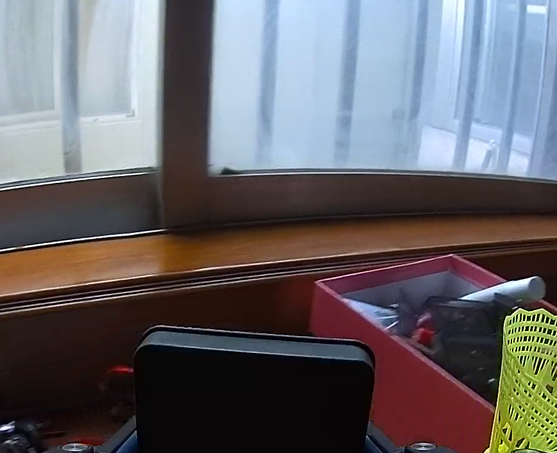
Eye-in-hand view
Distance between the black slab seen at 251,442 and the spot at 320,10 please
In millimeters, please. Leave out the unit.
584

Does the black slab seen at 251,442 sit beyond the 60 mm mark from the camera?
Yes.

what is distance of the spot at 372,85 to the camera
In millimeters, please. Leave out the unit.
650

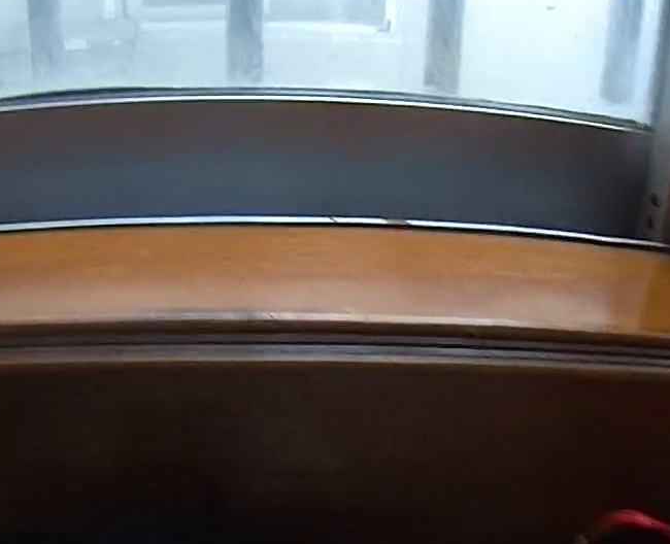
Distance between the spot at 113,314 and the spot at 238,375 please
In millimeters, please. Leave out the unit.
46

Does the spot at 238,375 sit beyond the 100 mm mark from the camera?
Yes.

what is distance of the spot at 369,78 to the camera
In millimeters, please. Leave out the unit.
462

